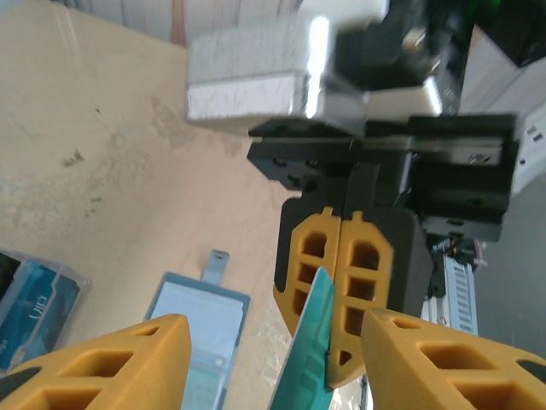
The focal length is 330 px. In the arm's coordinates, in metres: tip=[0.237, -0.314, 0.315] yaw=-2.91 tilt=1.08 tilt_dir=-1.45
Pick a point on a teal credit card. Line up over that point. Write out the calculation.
Teal credit card: at (302, 389)
Spot straight below the gripper: (209, 404)
Error right in the picture ≈ 0.017 m
Error up in the picture ≈ -0.012 m (measured in the arm's xy plane; from this camera angle, the point appears above the landing spot)
Picture right, in the arm's axes = (cos(yaw), sin(yaw)) = (cos(-2.91), sin(-2.91)) = (-0.973, -0.230)
Picture up, in the arm's axes = (-sin(yaw), cos(yaw)) = (0.230, -0.973)
Move = error right · picture right + error up · picture up = 0.017 · (-0.973, -0.230) + (-0.012) · (0.230, -0.973) = (-0.019, 0.008) m
Goal = tip + move = (0.237, -0.314) + (-0.019, 0.008) = (0.218, -0.306) m
Distance to move = √((-0.019)² + 0.008²) = 0.021 m
Lined up before the move (within 0.02 m)? 0.021 ≥ 0.02, so no
